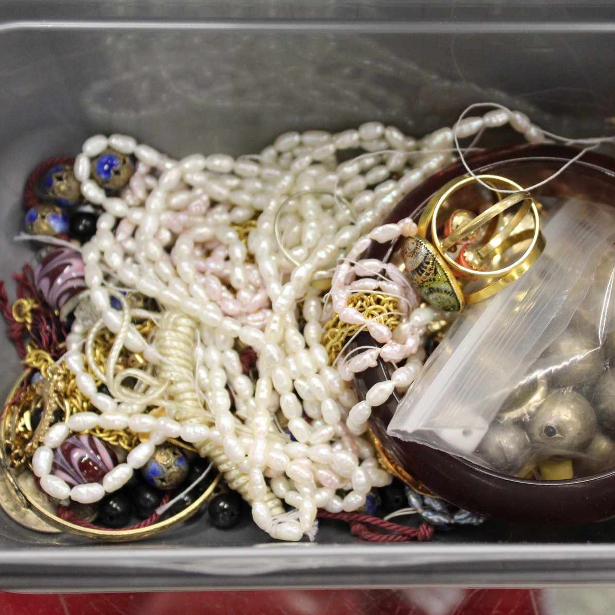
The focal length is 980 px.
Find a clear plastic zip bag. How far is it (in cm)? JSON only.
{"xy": [562, 359], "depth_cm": 20.8}
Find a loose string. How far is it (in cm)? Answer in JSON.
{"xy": [547, 134], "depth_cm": 23.8}
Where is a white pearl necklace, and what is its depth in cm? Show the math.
Location: (247, 311)
Edges: (95, 500), (316, 131)
Size in pixels = √((316 - 95)² + (500 - 131)²) = 430 px
True size ≈ 9.8 cm
Depth = focal length × true size / size in pixels = 980 × 9.8 / 430 = 22.3 cm
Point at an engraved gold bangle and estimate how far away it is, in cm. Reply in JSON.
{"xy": [75, 527], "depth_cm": 20.9}
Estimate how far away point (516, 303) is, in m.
0.212
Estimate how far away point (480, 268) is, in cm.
21.6
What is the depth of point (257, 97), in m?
0.240
